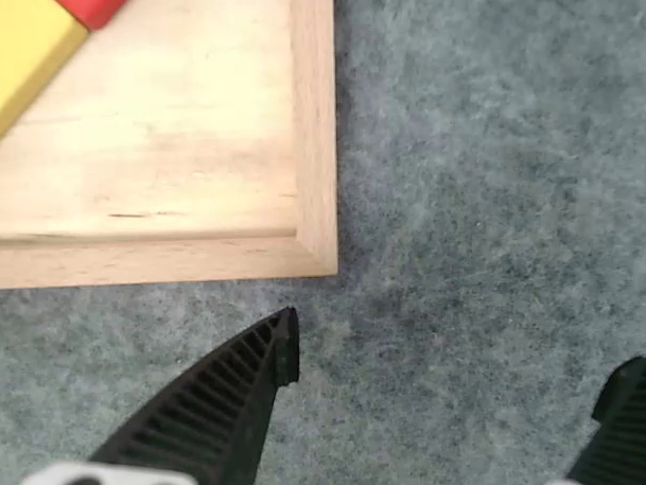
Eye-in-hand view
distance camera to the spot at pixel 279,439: 13.9 cm
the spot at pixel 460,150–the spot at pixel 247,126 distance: 5.8 cm
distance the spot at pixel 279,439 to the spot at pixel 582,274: 10.1 cm
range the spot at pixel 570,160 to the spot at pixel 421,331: 6.4 cm
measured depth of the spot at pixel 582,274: 14.0 cm
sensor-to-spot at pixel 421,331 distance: 13.8 cm
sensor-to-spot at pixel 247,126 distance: 12.7 cm
